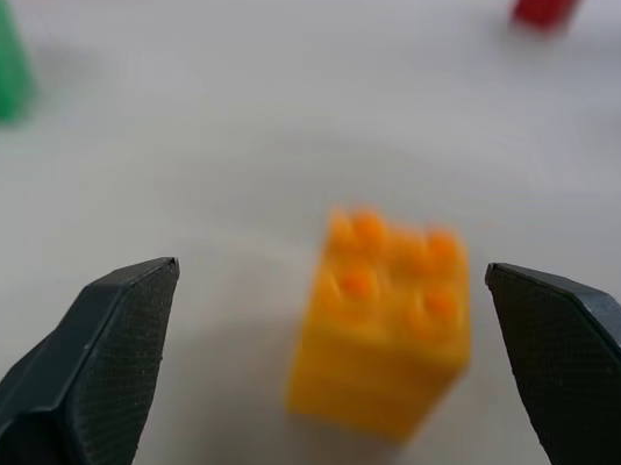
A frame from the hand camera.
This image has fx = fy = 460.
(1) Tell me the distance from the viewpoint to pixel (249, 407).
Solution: Estimated at 0.10 meters.
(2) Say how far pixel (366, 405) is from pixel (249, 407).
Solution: 0.03 meters
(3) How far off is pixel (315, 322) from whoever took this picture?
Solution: Maybe 0.09 meters.
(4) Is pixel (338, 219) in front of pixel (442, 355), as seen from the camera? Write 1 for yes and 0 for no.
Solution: 0
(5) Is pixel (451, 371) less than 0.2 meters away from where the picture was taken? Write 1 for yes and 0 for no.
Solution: 1
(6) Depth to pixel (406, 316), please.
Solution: I'd say 0.09 meters.
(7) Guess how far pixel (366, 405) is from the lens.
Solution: I'd say 0.10 meters.
